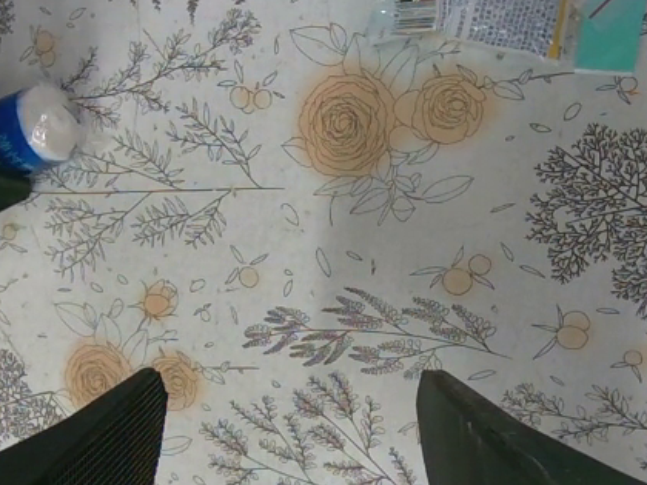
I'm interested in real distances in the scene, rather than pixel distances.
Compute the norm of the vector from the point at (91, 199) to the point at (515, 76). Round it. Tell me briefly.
0.19m
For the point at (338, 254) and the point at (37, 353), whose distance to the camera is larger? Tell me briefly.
I'd go with the point at (37, 353).
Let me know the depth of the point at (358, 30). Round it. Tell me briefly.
About 0.27m.
